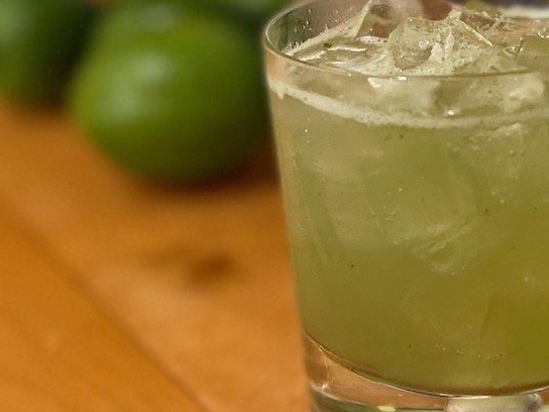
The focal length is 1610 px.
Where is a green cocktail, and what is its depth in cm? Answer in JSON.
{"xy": [476, 237], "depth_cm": 33.9}
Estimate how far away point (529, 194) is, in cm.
33.8
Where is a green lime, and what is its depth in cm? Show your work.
Position in the image: (172, 95)
Edge pixels: (71, 88), (264, 101)
Size in the image = √((264 - 71)² + (101 - 88)²) = 193 px
Physical size ≈ 6.3 cm
Depth = focal length · physical size / size in the image = 1610 · 6.3 / 193 = 52.6 cm
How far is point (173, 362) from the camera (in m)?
0.429
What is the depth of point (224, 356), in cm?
43.0
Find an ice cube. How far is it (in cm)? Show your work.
Position in the image: (446, 48)
Edge pixels: (390, 39), (520, 67)
Size in the image = √((520 - 390)² + (67 - 39)²) = 133 px
Physical size ≈ 2.9 cm
Depth = focal length · physical size / size in the image = 1610 · 2.9 / 133 = 35.1 cm
